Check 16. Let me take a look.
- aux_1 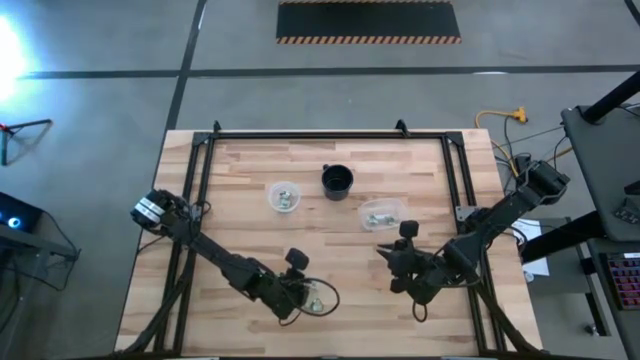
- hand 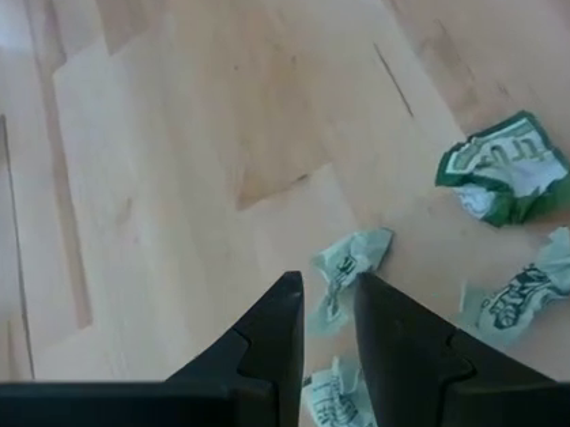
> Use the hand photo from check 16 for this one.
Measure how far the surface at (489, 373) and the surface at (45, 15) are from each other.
0.321 metres
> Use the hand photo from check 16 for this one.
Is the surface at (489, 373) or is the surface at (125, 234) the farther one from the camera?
the surface at (125, 234)
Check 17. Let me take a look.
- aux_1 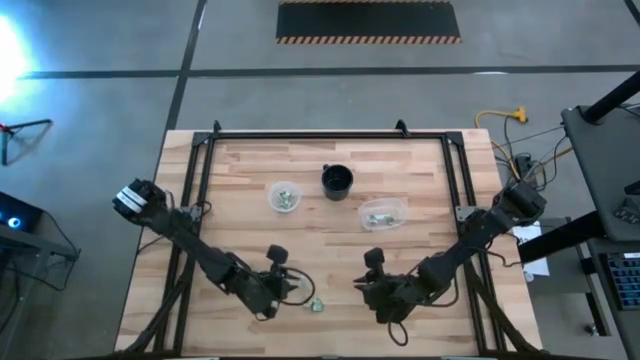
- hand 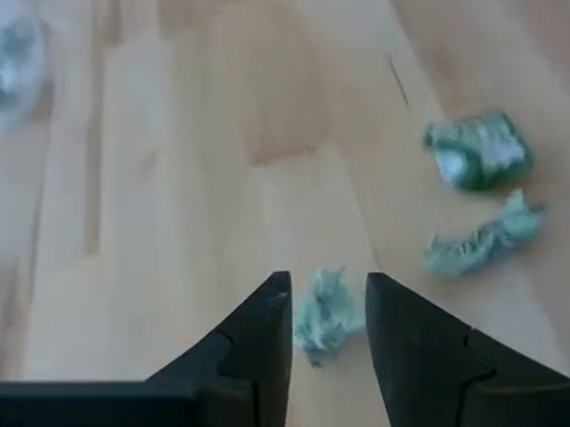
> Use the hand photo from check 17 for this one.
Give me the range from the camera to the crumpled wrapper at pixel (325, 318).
0.146 metres
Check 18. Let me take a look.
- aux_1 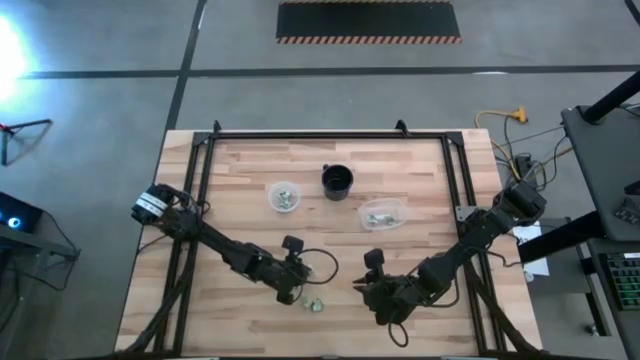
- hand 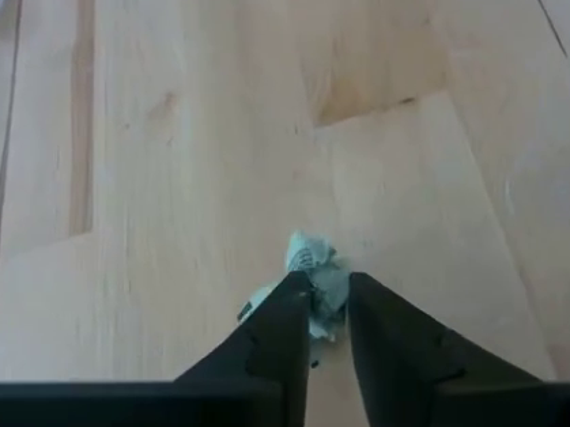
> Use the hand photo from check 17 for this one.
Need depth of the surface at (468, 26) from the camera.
0.199 metres
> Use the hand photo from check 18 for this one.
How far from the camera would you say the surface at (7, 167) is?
0.185 metres
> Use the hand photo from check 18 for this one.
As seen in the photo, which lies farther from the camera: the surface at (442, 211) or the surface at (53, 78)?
the surface at (53, 78)
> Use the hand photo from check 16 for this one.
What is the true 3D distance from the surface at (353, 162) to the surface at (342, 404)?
0.083 metres
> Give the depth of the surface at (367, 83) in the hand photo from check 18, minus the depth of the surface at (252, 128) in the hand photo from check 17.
-0.075 metres
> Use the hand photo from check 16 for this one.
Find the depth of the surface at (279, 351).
0.067 metres
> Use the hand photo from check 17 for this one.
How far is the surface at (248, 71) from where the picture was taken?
0.241 metres
